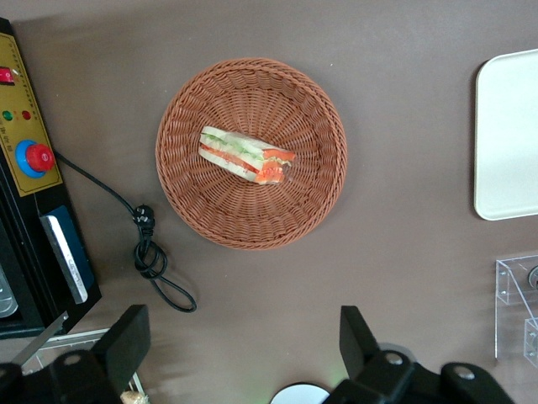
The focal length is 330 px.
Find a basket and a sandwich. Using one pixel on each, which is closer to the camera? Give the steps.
Basket: pixel (189, 202), depth: about 53.9 cm
Sandwich: pixel (246, 156), depth: about 44.0 cm
Compare the depths: 44.0 < 53.9
Closer to the camera: sandwich
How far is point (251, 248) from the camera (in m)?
0.539
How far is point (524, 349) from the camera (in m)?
0.639
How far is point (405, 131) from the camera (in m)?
0.529
